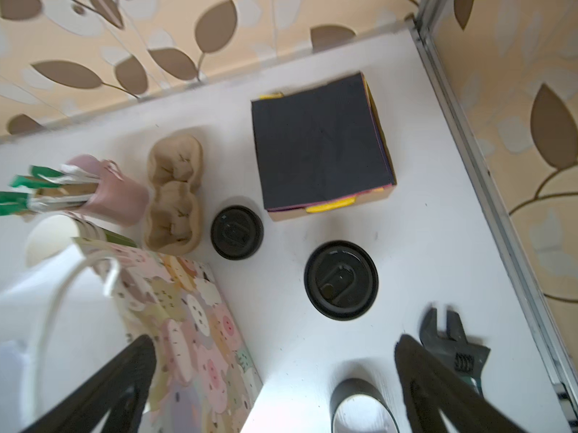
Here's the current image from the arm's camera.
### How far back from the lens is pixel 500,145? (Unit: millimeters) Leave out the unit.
438

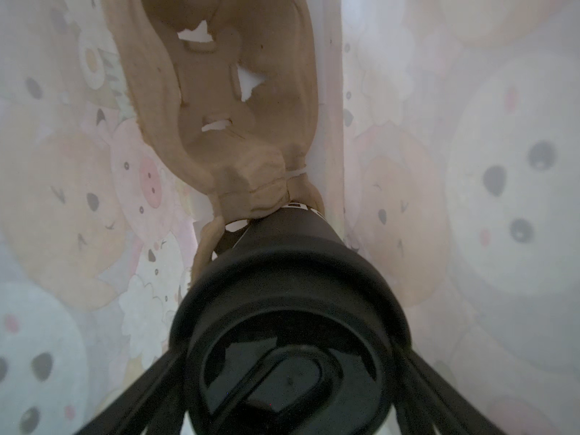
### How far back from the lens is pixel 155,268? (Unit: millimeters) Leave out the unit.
135

